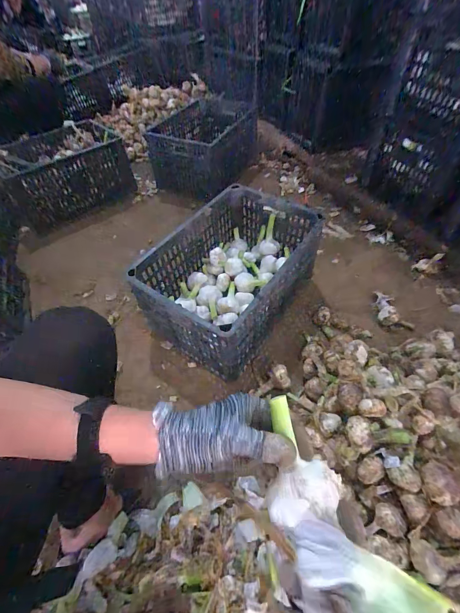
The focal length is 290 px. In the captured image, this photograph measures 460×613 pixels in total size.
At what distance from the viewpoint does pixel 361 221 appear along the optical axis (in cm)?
103.6

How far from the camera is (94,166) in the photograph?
120.2 cm

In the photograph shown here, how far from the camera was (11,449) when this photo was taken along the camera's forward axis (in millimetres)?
285

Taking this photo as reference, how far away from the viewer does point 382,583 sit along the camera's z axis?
196mm

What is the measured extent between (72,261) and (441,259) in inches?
55.16

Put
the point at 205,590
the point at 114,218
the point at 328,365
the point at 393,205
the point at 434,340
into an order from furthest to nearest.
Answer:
the point at 114,218
the point at 393,205
the point at 434,340
the point at 328,365
the point at 205,590

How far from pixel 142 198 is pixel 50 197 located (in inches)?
14.63

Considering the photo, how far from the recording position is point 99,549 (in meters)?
0.462

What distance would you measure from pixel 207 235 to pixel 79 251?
74.8 centimetres

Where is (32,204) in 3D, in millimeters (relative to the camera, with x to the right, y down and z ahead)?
(-821, -424, 1204)

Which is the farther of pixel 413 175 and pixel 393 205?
pixel 393 205

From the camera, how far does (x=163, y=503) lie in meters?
0.568

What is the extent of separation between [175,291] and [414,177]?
2.594ft

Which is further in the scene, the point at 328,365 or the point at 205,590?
the point at 328,365

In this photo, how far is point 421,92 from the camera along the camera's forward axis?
2.204 feet

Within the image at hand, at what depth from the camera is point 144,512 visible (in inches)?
21.89

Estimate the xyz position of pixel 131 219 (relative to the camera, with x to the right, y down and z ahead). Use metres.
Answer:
(-0.431, -0.381, 1.267)

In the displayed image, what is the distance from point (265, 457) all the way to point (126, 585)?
0.431m

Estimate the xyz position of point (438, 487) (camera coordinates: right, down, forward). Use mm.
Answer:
(321, 278, 446)

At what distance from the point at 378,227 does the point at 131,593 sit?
1.127 metres

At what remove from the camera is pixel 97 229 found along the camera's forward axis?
126.0 cm

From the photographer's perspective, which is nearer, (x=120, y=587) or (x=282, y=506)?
(x=282, y=506)

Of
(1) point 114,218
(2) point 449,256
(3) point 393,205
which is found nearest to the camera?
(2) point 449,256
